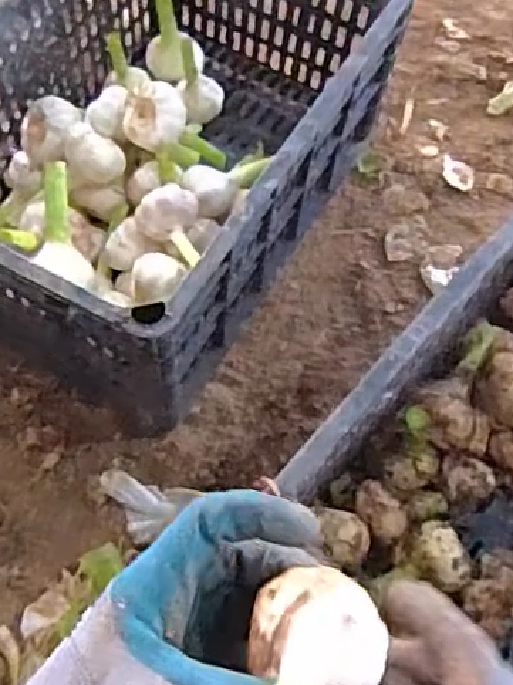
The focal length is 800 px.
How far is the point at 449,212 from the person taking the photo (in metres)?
0.878

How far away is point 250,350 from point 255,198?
0.730ft

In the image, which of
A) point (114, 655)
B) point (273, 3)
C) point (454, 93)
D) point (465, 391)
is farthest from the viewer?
point (454, 93)

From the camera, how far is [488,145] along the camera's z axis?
922mm

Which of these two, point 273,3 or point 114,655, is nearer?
point 114,655

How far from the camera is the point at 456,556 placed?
2.070ft

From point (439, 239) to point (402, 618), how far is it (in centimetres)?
56.0

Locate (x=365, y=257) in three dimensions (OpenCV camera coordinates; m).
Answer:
(0.114, -0.089, 0.840)

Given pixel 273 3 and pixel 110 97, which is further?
pixel 273 3

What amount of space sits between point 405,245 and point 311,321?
141 mm

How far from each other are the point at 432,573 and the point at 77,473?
1.035 ft

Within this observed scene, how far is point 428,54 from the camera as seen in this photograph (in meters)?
0.968

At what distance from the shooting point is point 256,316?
30.88 inches

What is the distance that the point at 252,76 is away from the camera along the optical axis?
90.2cm

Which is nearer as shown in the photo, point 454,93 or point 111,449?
point 111,449

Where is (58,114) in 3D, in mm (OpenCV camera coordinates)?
(-185, -214, 733)

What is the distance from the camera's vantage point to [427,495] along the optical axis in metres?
0.672

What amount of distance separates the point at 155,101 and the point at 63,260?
0.168 metres

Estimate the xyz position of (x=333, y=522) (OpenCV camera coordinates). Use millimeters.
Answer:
(59, 139, 628)

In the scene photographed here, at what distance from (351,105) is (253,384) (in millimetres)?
285

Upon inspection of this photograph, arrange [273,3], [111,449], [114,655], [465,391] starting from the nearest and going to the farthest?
1. [114,655]
2. [465,391]
3. [111,449]
4. [273,3]

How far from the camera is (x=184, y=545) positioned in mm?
335

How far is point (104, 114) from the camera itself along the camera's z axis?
2.408 ft
